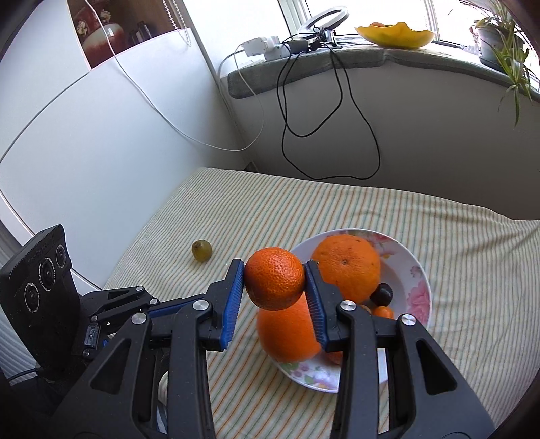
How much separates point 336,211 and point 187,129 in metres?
0.429

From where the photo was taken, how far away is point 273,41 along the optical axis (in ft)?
1.253

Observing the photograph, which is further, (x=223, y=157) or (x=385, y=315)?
(x=223, y=157)

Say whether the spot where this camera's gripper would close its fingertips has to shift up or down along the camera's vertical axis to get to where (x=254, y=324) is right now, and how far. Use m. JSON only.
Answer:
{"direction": "down", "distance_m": 0.091}

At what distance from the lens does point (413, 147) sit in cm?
36.9

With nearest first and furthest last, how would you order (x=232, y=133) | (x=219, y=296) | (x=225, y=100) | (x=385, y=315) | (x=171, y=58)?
(x=219, y=296)
(x=385, y=315)
(x=171, y=58)
(x=225, y=100)
(x=232, y=133)

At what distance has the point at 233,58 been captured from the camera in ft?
1.615

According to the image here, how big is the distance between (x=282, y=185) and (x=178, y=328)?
12.70 inches

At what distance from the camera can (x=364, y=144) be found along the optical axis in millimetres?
440

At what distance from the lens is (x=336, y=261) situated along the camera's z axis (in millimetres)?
175

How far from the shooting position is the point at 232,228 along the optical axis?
13.27 inches

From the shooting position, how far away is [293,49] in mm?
395

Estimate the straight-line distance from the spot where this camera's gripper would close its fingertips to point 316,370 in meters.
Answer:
0.114

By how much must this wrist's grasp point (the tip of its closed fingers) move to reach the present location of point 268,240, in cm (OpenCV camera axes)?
(-0.5, 0.3, 16.8)

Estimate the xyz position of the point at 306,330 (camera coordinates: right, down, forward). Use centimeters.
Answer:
(2.6, 8.5, 13.3)

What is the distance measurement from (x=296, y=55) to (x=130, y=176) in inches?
18.27

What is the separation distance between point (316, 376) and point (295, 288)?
0.381 ft

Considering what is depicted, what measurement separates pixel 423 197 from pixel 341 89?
273 millimetres

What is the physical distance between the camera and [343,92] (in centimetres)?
36.7

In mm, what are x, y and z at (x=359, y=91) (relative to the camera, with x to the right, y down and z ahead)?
(183, -253, 347)

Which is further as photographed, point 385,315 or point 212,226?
point 212,226

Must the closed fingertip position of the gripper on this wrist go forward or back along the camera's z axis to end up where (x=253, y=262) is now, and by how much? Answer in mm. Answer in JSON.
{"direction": "back", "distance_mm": 21}

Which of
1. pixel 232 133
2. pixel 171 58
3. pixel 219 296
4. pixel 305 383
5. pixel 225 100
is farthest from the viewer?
pixel 232 133

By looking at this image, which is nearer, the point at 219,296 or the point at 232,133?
the point at 219,296

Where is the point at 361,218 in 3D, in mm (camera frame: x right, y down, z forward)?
(125, 7, 269)

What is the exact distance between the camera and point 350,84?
13.31 inches

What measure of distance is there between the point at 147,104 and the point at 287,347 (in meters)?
0.524
